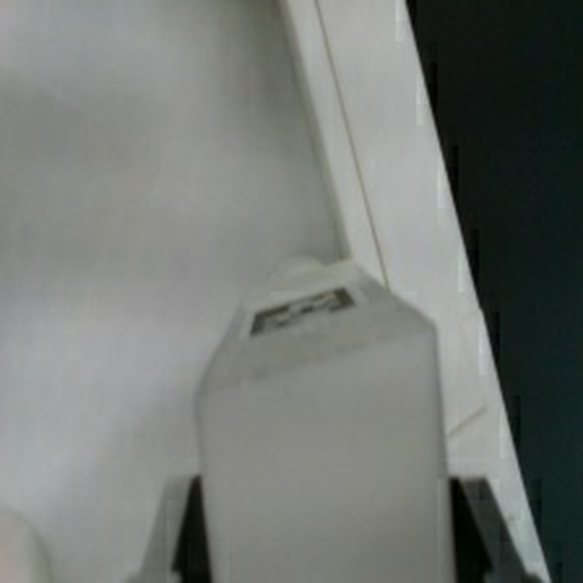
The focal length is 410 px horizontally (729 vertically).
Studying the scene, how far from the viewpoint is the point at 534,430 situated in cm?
14.4

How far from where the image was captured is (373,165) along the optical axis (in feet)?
0.372

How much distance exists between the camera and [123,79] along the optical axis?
14.1 cm

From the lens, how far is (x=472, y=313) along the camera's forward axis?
116mm

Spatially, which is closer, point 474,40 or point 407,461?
point 407,461

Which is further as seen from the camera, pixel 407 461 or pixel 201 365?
pixel 201 365

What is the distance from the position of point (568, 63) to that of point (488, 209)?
0.036 m

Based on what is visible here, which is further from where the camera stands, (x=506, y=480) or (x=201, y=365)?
(x=201, y=365)

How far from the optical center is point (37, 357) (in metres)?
0.151

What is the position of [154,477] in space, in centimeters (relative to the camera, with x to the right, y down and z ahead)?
(-5.2, 4.0, 15.3)

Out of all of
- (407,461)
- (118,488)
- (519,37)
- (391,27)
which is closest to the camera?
(407,461)

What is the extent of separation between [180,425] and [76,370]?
0.040 m

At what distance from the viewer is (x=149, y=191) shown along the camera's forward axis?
0.144m

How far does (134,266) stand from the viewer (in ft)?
0.481

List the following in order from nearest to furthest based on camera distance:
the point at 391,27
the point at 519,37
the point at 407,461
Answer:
the point at 407,461 < the point at 391,27 < the point at 519,37

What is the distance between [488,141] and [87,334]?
145mm

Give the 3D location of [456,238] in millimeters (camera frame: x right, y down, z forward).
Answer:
(45, -8, 114)

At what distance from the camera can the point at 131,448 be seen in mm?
152

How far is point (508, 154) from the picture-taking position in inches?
5.38

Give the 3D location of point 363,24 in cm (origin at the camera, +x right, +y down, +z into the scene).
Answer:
(1.8, -3.9, 11.0)

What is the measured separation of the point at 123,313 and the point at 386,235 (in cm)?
9.4

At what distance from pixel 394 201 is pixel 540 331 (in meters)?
0.066
